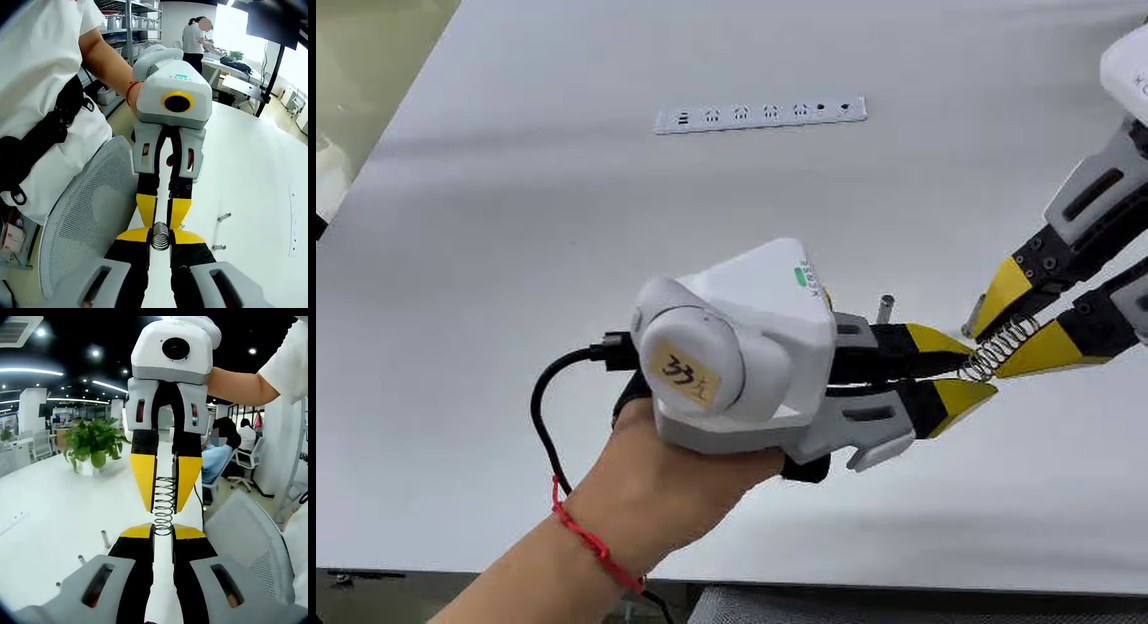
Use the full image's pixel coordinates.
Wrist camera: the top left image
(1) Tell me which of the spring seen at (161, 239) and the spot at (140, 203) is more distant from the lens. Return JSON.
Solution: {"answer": "spot at (140, 203)"}
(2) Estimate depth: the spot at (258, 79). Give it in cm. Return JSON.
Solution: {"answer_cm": 135.8}
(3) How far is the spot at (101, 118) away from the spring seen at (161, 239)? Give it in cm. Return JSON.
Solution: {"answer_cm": 28.1}
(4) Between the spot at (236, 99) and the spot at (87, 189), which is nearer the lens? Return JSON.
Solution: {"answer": "spot at (87, 189)"}
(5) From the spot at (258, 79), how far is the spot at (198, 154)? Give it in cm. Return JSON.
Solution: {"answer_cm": 224.6}
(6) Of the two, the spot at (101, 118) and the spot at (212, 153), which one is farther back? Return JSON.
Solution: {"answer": "spot at (212, 153)"}
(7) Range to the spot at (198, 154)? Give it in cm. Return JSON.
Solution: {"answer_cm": 14.5}
